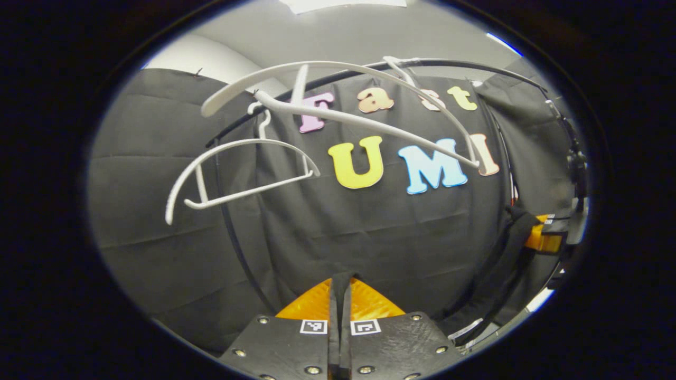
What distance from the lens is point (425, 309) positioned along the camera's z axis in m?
0.771

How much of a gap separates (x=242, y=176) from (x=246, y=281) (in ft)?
2.311

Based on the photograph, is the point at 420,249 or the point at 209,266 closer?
the point at 209,266

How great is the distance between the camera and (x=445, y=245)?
76.3 centimetres

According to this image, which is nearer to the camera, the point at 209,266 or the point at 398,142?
the point at 209,266

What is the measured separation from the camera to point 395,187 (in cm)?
86.1

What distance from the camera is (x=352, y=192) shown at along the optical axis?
36.22 inches

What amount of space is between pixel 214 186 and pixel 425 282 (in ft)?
4.384

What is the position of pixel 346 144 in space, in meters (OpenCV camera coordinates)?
(0.059, -0.325, 0.950)

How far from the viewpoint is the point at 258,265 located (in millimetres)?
819

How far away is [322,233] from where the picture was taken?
36.76 inches

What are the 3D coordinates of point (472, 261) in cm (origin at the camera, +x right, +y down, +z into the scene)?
(84.5, 48.2, 71.1)

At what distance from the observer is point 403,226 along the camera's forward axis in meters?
0.830

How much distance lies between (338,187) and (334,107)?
632 millimetres

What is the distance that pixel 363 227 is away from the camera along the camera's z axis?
34.87 inches

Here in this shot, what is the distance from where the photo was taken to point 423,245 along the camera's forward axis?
31.22 inches

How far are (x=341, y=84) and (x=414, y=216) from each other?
113.9cm

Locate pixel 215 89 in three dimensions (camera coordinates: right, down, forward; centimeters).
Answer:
(-77.1, -75.0, 65.5)

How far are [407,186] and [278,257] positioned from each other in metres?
0.893

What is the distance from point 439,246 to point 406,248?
0.200m

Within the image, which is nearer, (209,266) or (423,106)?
(209,266)
